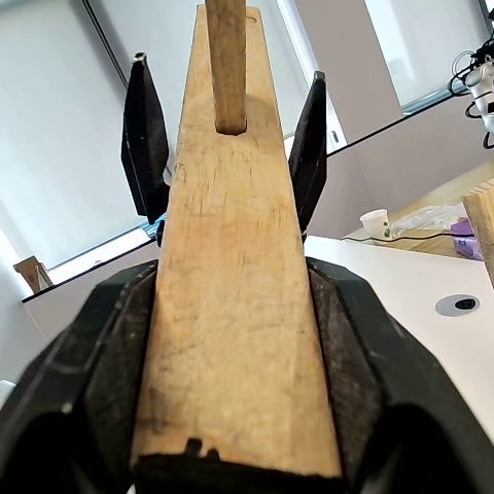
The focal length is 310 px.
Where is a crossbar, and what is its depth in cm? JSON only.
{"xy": [226, 61], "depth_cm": 10.5}
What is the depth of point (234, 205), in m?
0.10
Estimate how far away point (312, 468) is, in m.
0.06
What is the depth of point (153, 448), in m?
0.06
